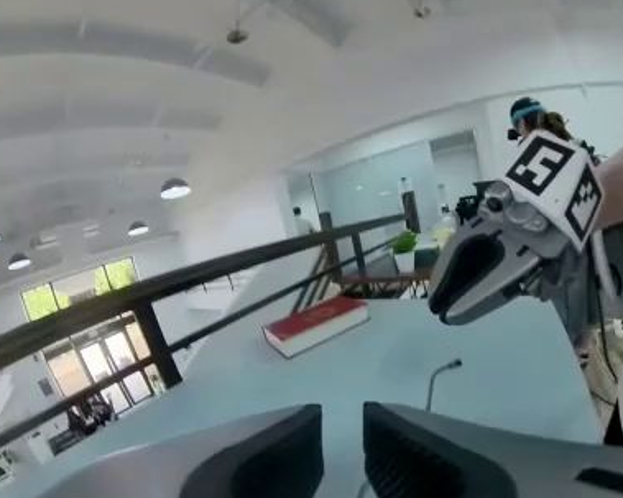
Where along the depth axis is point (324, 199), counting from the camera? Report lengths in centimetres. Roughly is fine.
625 cm

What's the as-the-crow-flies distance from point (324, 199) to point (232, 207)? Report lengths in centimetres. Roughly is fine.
222 cm

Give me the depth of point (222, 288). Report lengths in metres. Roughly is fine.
5.52 m

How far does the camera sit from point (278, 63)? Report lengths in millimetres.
3921 mm

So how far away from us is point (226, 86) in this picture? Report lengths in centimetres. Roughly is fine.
411 cm

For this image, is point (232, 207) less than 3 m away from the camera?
no

